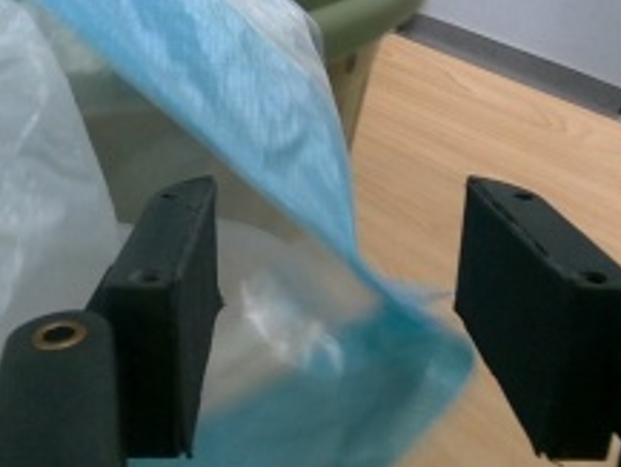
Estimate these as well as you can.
(1) Which sits in front relative to the camera, point (582, 227) or point (573, 127)? Answer in JSON.
Solution: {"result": "point (582, 227)"}
(2) whats closer to the camera point (198, 227) or point (482, 144)
Answer in JSON.
Solution: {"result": "point (198, 227)"}
(3) What's nearer the camera in this picture, point (81, 382) or point (570, 199)? Answer in JSON.
Solution: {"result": "point (81, 382)"}
(4) What is the depth value of point (562, 1)? I need it in inches. Answer in JSON.
Solution: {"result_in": 67.1}
(5) what's the real distance point (198, 227) to point (573, 127)
I need it in inches. Answer in JSON.
Solution: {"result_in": 18.3}
